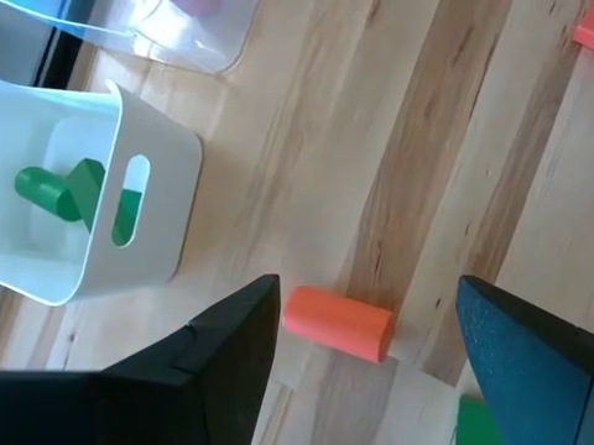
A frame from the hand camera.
From the camera, how far is the red cylinder block at (x=337, y=324)?
Answer: 22.5 centimeters
Can you tell me which is farther away, the surface at (x=328, y=161) or the surface at (x=52, y=144)?
Answer: The surface at (x=52, y=144)
Does the surface at (x=147, y=202) appear deeper in the image than the surface at (x=423, y=268)?
Answer: Yes
Of the surface at (x=396, y=397) and the surface at (x=277, y=226), which is a longer way from the camera?
Answer: The surface at (x=277, y=226)
Is the surface at (x=322, y=391) at less than 40 centimeters from the camera?
Answer: Yes
